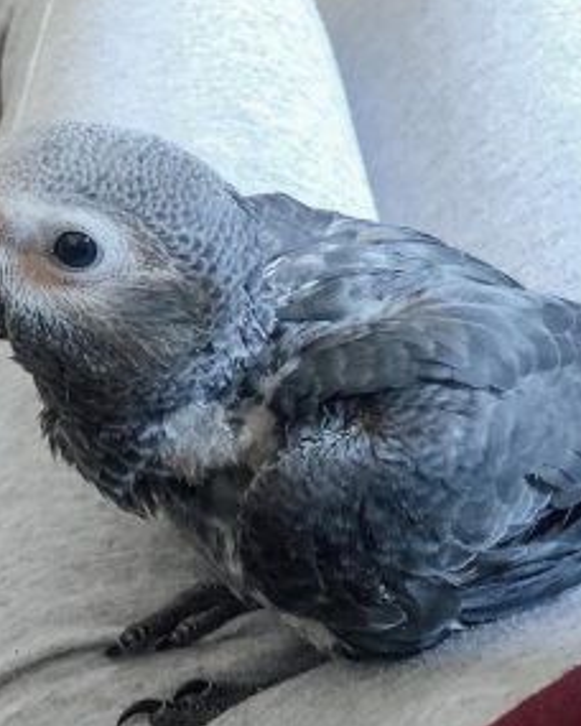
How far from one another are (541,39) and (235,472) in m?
0.52

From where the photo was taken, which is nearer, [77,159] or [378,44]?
[77,159]

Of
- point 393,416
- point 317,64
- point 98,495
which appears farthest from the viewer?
point 317,64

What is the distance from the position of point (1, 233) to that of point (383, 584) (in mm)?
222

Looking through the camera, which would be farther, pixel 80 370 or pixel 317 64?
pixel 317 64

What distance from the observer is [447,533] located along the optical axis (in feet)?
1.82

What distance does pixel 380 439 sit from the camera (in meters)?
0.55

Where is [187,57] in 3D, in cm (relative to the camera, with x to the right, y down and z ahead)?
(-6, -19, 82)

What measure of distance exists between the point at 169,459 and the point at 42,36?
43cm

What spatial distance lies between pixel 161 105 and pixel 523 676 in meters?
0.40

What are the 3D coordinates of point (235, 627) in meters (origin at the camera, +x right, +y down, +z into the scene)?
(-0.03, 0.13, 0.65)

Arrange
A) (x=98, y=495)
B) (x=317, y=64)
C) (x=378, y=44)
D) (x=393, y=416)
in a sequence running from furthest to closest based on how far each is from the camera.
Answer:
(x=378, y=44) > (x=317, y=64) > (x=98, y=495) > (x=393, y=416)

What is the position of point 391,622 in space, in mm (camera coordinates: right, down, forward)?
(41, 106, 547)

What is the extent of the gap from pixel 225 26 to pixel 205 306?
0.35 metres

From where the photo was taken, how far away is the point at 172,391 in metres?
0.59

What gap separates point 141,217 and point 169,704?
0.69 ft

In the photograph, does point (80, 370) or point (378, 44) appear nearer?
point (80, 370)

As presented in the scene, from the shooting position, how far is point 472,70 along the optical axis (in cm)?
96

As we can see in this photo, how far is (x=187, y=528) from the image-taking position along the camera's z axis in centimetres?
61

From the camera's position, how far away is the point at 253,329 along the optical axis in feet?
1.97

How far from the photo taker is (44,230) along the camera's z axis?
0.56m

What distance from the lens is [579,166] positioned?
2.85ft

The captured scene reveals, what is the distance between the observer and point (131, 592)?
25.2 inches
